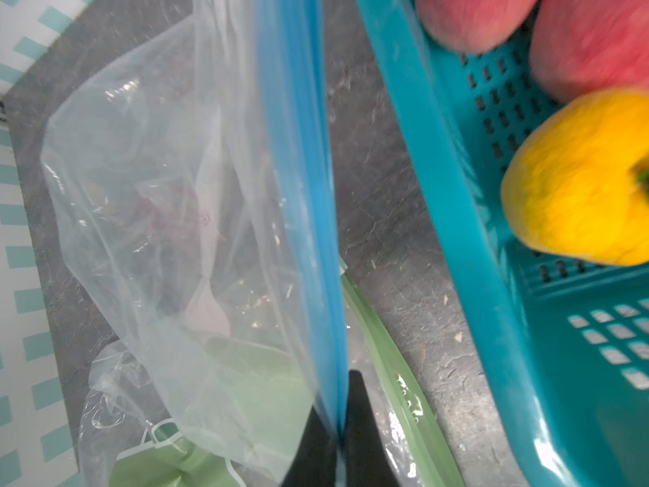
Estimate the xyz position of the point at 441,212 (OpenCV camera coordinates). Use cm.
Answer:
(4.0, -1.0, 8.9)

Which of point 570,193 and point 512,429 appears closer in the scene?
point 512,429

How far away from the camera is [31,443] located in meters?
0.37

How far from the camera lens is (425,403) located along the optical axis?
0.597ft

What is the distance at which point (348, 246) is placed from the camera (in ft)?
0.68

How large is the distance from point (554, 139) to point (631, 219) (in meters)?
0.04

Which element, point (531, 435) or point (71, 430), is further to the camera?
point (71, 430)

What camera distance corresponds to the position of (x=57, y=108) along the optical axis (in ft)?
1.11

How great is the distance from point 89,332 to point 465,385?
0.38 meters

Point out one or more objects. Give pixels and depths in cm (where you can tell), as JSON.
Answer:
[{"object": "yellow pepper", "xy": [602, 177], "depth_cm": 9.8}, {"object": "clear zip-top bag", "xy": [150, 189]}]

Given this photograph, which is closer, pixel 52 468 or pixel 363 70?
pixel 363 70

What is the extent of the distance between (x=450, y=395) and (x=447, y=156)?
160mm

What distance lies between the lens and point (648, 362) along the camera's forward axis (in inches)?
4.03

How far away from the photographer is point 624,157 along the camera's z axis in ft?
0.31

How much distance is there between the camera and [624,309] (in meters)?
0.13

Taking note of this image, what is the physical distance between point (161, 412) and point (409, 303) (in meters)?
0.26

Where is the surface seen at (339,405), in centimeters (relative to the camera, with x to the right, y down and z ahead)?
(0.4, 4.0, 7.3)

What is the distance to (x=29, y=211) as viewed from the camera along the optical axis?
36.3cm
